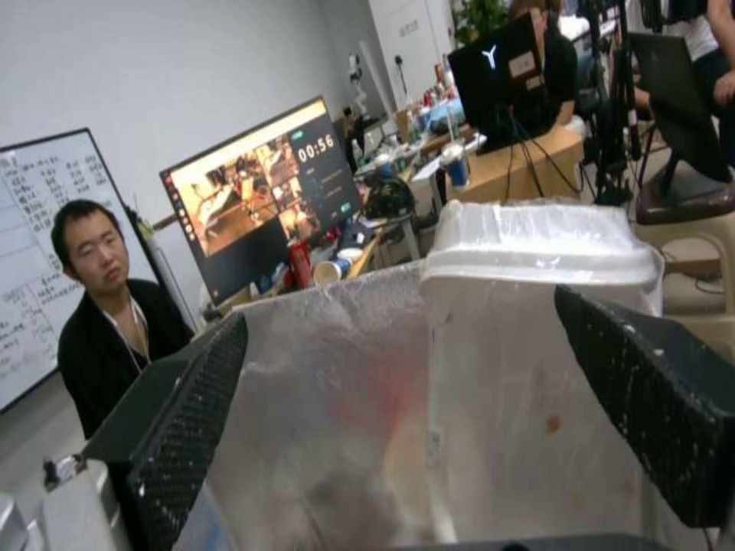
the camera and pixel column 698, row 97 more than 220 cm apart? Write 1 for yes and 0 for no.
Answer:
0
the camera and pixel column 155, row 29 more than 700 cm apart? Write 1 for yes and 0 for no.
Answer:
0
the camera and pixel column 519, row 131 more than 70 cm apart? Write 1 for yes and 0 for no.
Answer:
1
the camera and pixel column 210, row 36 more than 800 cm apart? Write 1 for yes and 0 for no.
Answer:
0
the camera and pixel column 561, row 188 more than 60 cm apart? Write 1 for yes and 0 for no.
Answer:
1
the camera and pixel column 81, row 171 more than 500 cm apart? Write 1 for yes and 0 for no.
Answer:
0
